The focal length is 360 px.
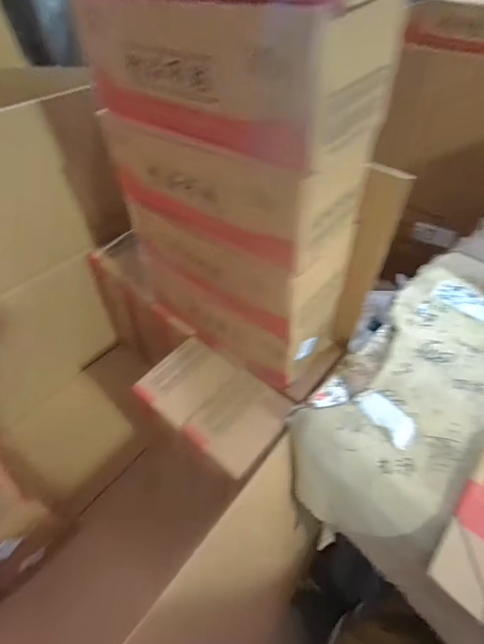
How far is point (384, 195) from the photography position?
16.23 inches

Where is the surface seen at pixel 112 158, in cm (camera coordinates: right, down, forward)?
(-17.3, -21.9, 47.8)

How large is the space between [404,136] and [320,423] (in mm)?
987

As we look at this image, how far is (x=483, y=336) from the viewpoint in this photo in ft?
1.801

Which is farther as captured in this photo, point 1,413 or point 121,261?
point 1,413

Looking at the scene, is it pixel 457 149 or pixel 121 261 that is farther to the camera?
pixel 457 149

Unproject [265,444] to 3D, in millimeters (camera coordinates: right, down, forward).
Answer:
(31, 163, 477)

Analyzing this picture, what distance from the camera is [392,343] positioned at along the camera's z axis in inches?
20.75

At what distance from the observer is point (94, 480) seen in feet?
2.528

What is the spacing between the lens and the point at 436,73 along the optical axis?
933 millimetres

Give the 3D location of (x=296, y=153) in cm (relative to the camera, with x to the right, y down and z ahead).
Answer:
(4.5, -13.9, 29.4)

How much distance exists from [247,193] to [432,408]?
35.6 centimetres

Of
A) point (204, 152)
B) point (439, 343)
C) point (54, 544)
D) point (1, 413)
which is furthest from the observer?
point (1, 413)

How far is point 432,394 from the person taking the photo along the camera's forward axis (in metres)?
0.478

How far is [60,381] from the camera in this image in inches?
35.98

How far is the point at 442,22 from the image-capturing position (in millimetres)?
1018

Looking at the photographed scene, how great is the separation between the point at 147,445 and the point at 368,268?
2.111 feet

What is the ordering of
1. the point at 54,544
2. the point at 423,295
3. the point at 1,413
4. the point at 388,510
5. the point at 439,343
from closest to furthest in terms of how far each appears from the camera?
the point at 388,510
the point at 439,343
the point at 423,295
the point at 54,544
the point at 1,413

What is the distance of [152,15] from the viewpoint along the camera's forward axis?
303 millimetres

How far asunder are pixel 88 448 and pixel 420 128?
4.218ft

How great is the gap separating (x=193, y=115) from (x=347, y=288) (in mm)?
298

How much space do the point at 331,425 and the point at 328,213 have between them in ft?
0.829

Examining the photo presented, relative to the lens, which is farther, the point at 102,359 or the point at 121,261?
the point at 102,359
